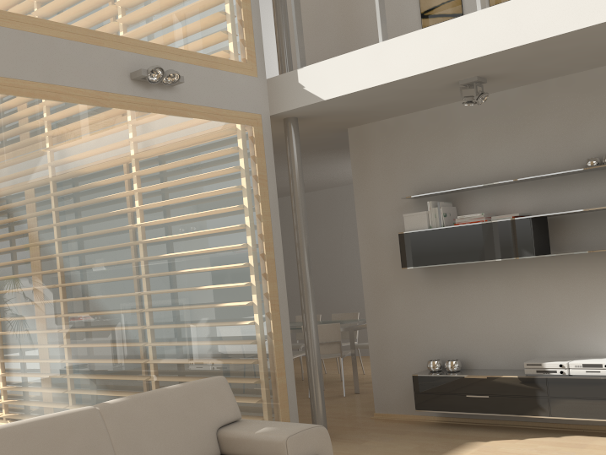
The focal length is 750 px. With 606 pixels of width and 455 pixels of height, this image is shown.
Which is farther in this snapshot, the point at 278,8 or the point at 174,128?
the point at 278,8

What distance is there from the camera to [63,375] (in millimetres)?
4526

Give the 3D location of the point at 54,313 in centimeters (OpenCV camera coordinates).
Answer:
(-148, 52, 453)

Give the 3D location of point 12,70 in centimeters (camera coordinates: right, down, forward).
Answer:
(-170, -92, 451)

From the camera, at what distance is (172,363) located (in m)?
5.13

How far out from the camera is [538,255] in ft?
18.2

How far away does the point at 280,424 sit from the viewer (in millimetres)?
4141

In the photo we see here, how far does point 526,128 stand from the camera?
5.85m

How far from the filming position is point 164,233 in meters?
5.21

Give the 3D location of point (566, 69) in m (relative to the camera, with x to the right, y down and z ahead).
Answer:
(1.94, -1.16, 5.45)

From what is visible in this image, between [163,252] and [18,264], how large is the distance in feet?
3.43

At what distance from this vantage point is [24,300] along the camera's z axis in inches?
173

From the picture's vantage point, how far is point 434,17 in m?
6.37

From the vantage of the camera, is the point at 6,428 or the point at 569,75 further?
the point at 569,75

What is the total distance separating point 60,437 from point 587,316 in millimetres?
3860

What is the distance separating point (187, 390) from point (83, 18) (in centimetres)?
248

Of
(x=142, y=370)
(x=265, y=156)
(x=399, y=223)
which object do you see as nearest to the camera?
(x=142, y=370)

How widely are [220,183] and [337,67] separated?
4.07 ft

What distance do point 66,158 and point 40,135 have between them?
0.20 m

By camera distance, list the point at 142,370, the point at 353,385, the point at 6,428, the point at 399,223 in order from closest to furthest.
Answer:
the point at 6,428
the point at 142,370
the point at 399,223
the point at 353,385

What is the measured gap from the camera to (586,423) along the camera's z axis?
5554 millimetres

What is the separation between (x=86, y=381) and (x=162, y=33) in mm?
2464

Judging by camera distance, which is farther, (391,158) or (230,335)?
(391,158)
